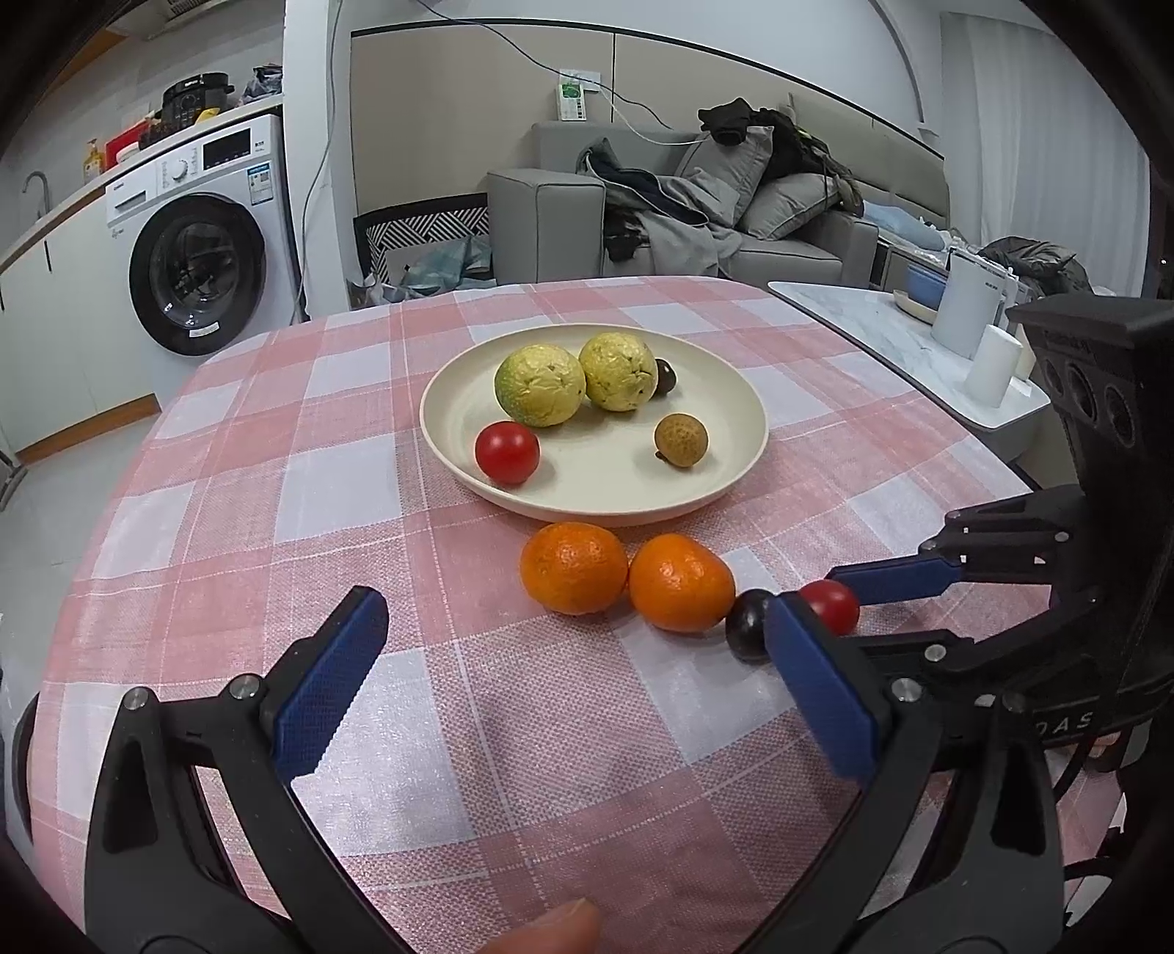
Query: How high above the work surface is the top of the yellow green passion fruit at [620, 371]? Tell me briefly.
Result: It reaches 5.0 centimetres.
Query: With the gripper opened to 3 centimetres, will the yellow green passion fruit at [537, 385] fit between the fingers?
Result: no
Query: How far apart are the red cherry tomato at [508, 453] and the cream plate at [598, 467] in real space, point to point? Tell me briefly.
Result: Roughly 5.2 centimetres in a straight line.
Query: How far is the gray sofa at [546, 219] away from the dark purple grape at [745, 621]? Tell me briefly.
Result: Around 105.5 centimetres, point to point.
